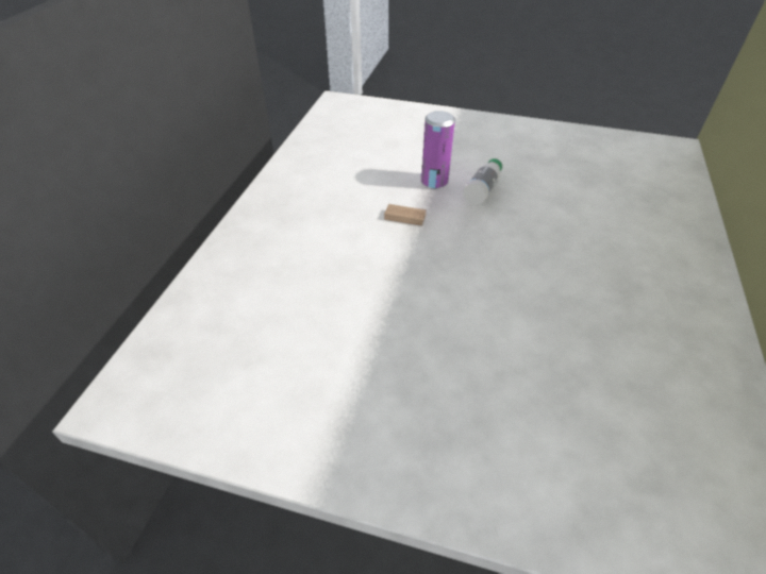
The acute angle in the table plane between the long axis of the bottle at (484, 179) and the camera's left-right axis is 61 deg.
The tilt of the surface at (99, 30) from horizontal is 90 deg.
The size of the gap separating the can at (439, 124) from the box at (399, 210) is 0.080 m.
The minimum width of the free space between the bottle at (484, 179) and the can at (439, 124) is 0.042 m.
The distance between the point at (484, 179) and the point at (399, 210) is 0.165 m.
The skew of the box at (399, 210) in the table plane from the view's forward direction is 75 deg.
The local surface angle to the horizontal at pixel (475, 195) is 90 deg.
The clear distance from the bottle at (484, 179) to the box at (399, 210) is 0.083 m.
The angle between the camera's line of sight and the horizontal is 46 deg.
